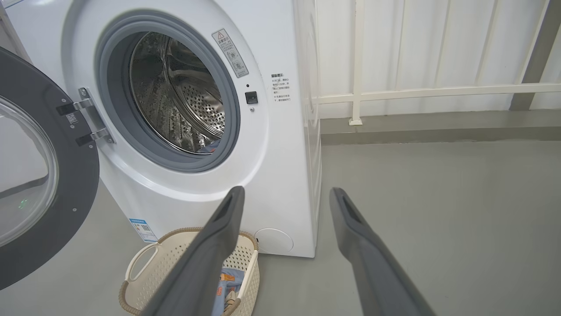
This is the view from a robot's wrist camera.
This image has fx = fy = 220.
range to the point at (173, 210): 0.574 meters
the point at (80, 242)–the point at (477, 103) distance: 1.857 meters
real distance the point at (55, 184) to the point at (451, 261): 0.891 meters
the point at (353, 85) depth estimate: 1.048 meters
the point at (424, 97) depth (from camera): 1.034 meters
extra camera distance the point at (451, 261) compared to the point at (55, 184): 0.100 meters
